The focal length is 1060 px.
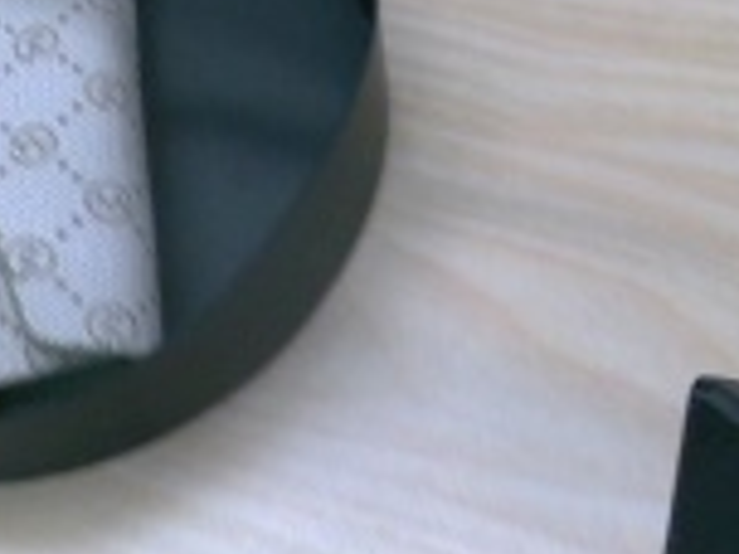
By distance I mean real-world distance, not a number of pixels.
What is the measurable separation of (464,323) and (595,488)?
3.6 cm

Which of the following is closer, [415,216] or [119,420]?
[119,420]

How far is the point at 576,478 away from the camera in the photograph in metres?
0.175

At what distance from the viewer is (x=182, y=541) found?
0.574 feet

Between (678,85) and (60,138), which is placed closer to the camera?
(60,138)

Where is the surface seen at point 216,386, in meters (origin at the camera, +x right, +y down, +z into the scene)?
(-0.027, 0.019, 0.181)

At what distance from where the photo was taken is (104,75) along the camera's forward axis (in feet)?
0.636

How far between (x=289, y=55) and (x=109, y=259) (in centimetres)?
6.6

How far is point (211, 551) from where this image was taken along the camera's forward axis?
0.174 metres

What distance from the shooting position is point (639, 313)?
0.187 m

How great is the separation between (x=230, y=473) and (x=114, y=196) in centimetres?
5.2

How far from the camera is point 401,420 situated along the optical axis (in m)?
0.182

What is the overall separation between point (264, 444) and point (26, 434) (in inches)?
1.62

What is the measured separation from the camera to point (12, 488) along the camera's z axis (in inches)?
7.16

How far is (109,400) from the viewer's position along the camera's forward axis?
166mm

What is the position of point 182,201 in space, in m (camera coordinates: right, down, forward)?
(-0.037, -0.015, 0.204)

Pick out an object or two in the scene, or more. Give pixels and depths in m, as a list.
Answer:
- pouch [2, 153]: 0.182 m
- tray [318, 245]: 0.181 m
